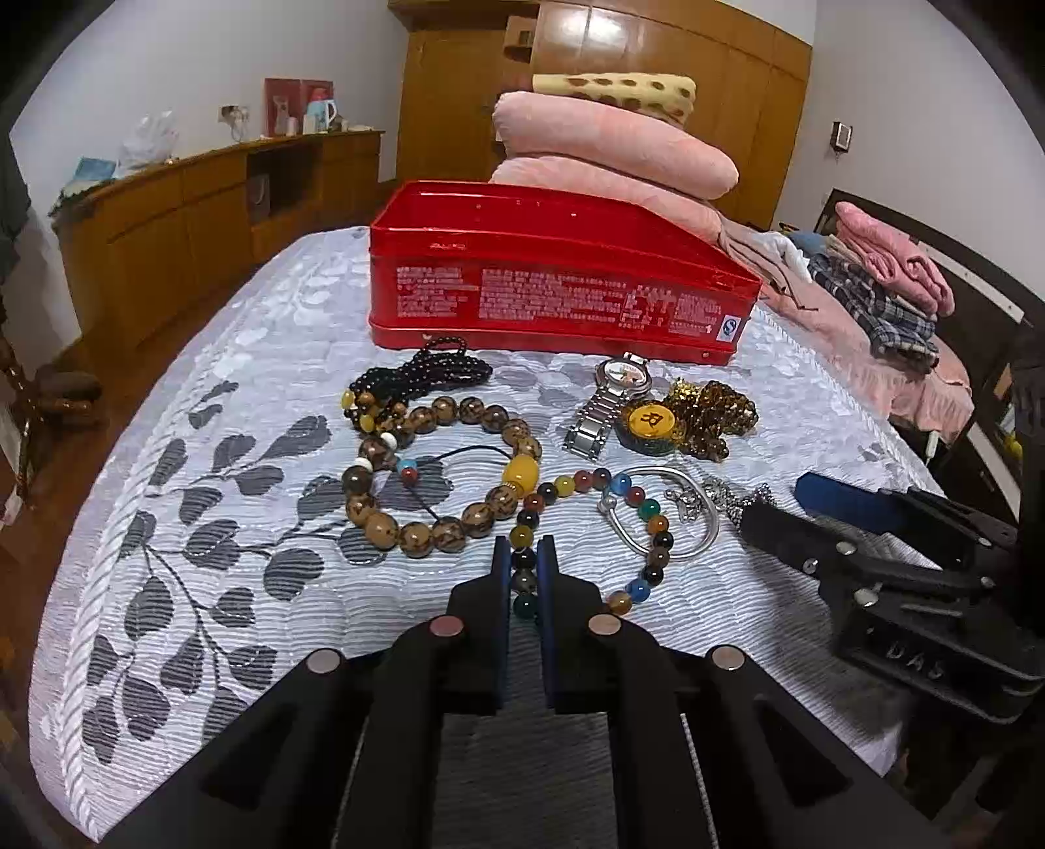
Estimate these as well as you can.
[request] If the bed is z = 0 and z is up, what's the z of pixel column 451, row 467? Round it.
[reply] 0 inches
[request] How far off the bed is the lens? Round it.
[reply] 4 inches
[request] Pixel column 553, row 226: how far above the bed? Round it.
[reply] 1 inch
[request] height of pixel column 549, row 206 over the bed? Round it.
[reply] 2 inches
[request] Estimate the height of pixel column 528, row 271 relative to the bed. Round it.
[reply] 2 inches
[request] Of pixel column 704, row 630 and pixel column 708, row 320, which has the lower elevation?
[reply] Pixel column 704, row 630
